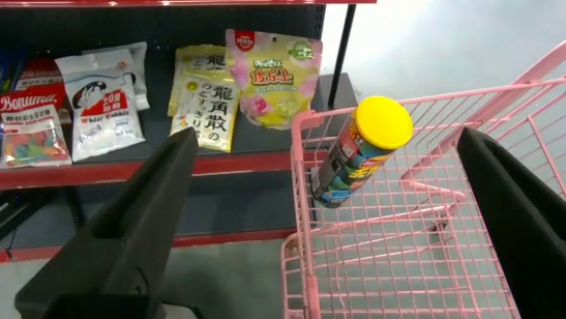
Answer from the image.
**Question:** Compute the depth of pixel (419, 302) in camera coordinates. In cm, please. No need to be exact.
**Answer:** 101cm

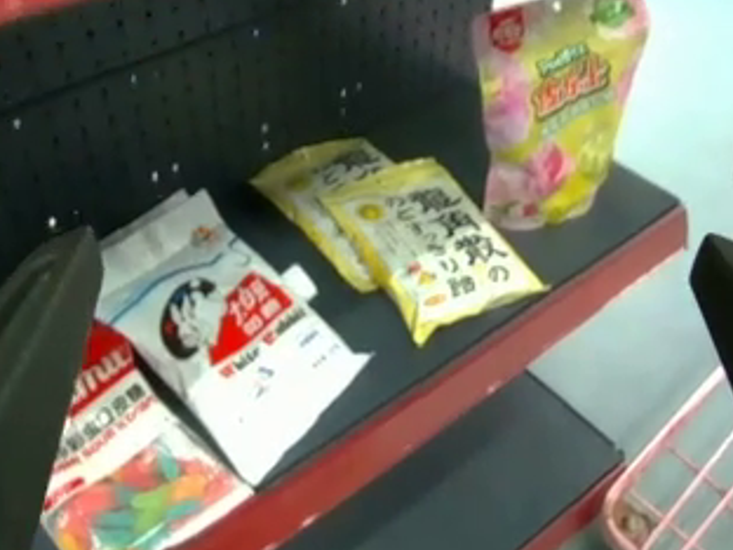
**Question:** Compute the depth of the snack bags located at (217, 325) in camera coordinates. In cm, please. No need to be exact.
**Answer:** 58cm

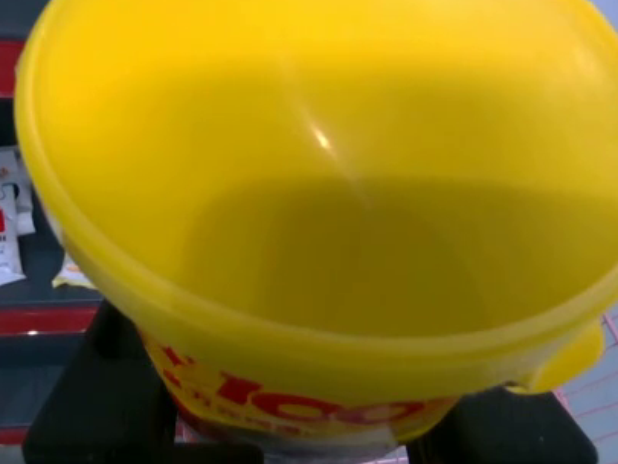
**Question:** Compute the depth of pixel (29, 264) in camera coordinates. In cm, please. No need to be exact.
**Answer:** 67cm

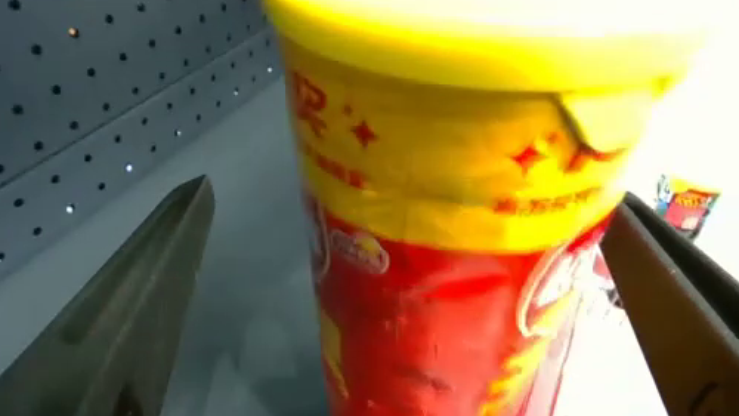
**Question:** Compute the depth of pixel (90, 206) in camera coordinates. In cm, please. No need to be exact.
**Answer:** 33cm

